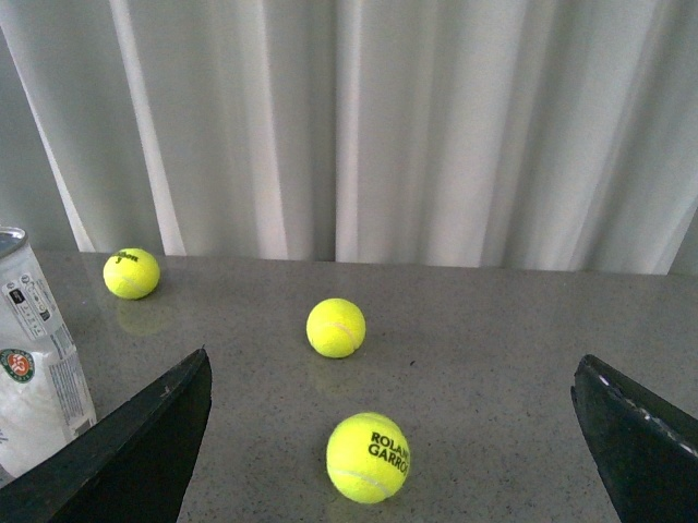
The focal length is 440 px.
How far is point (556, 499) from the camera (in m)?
0.362
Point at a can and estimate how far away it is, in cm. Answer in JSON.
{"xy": [47, 409], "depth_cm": 31.9}
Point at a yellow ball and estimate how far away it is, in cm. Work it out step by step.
Location: (369, 457)
Edges: (348, 418), (387, 497)
Size in the image = sqrt((387 - 348)**2 + (497 - 418)**2) = 88 px
Actual size ~ 6.5 cm
Depth = focal length * actual size / size in the image = 440 * 6.5 / 88 = 32.5 cm
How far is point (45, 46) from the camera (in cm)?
54.2
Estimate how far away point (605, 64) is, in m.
0.548
